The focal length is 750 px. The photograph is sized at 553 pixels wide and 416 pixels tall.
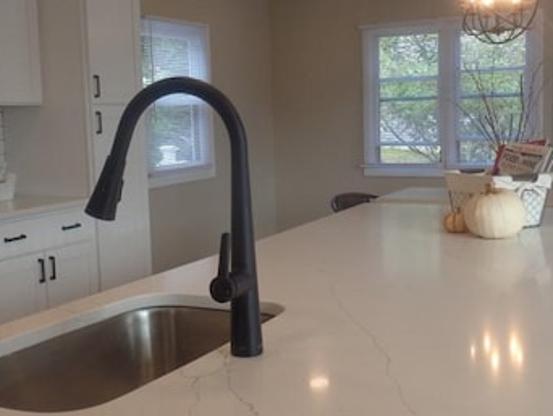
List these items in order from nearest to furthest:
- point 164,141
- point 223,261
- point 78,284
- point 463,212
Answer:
point 223,261 < point 463,212 < point 78,284 < point 164,141

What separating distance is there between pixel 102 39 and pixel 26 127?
0.65m

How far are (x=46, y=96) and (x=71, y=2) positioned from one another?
524 mm

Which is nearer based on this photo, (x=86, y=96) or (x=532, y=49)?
(x=86, y=96)

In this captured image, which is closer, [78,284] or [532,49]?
[78,284]

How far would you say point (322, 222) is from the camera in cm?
265

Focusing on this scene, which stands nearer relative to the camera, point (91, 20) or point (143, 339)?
point (143, 339)

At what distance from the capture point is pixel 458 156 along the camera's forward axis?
6637 millimetres

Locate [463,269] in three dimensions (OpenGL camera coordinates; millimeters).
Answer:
(453, -149, -1835)

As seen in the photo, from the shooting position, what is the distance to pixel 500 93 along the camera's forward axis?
6377mm

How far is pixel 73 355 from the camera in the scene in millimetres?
1461

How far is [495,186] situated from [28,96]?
8.84 feet

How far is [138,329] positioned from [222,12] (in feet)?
16.8

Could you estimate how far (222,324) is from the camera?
5.18 ft

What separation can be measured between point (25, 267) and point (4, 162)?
0.90m

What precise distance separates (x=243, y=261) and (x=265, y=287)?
503 millimetres

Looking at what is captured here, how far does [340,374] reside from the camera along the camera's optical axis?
3.68 ft

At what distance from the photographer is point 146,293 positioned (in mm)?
1650

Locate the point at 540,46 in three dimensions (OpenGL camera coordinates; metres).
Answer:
(2.16, 1.32, -6.20)

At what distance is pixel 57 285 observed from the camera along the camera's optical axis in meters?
3.75

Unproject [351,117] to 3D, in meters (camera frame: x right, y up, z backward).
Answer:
(0.69, 0.84, -6.96)

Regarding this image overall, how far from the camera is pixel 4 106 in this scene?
13.0 feet

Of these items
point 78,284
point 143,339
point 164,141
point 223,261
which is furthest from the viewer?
point 164,141
